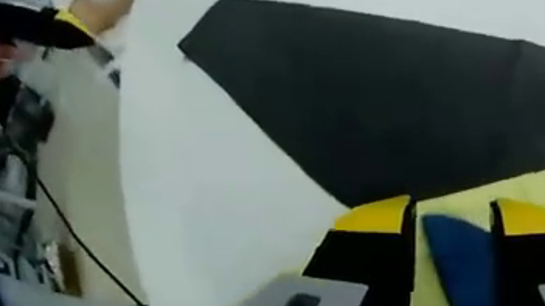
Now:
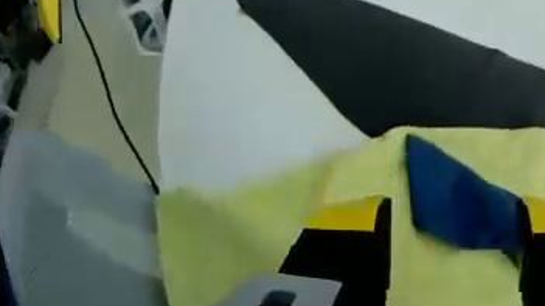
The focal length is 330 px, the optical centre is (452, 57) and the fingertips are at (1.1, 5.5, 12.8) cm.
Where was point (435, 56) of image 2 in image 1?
[441, 66]
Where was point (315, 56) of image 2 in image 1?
[280, 105]
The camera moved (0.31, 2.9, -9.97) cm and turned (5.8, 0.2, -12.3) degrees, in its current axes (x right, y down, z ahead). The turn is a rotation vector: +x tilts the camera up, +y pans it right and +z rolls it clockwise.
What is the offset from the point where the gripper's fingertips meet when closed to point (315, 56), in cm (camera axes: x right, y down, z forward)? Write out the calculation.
Same point in image 1: (280, 105)
Lens distortion: too large to triangulate
Estimated depth ≈ 31.0 cm
Right of the camera ≈ -13.7 cm
Down from the camera ≈ 0.0 cm
From the fingertips = (right, down, depth) − fingertips = (-13.7, 0.0, 31.0) − (1.1, 5.5, 12.8) = (-14.8, -5.5, 18.2) cm
Would closing now pinch that exact spot? no
